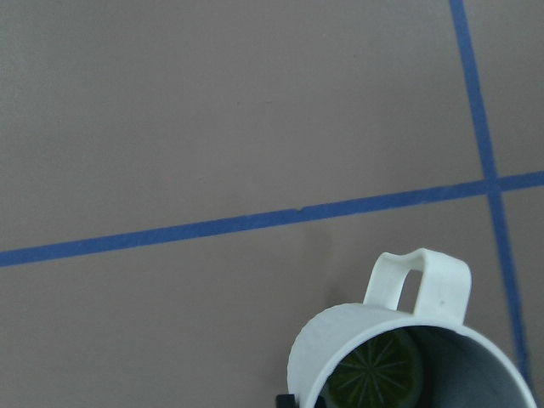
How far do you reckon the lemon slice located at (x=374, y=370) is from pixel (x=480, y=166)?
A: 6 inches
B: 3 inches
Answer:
A
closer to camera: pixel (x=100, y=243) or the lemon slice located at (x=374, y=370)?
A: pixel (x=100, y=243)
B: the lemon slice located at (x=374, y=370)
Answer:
B
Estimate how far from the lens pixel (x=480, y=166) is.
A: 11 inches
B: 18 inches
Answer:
A
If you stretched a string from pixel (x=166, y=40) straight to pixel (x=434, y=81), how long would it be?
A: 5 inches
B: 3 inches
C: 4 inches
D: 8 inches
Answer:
D
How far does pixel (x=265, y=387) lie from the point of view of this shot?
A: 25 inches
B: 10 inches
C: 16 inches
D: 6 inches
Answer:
B
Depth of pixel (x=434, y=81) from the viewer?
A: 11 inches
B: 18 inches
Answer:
A
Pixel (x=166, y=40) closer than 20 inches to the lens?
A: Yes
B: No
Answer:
A
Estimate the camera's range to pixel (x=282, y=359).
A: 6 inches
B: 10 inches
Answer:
B
